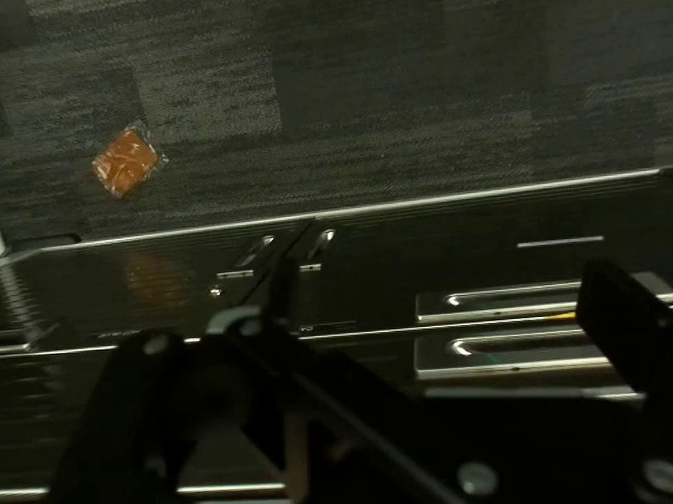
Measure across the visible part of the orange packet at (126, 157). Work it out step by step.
Real size ≈ 10.3 cm
Opposite edges: (112, 140), (144, 181)
Size in the image = √((144 - 112)² + (181 - 140)²) = 52 px
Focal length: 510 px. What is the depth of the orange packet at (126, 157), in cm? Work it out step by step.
Distance from the camera = focal length · real size / size in the image = 510 · 10.3 / 52 = 101.0 cm
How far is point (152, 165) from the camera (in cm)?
106.6
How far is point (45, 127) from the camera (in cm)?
108.1
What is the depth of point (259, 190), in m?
1.044
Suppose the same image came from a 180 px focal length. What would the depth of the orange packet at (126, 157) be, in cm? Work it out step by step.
Distance from the camera = focal length · real size / size in the image = 180 · 10.3 / 52 = 35.7 cm
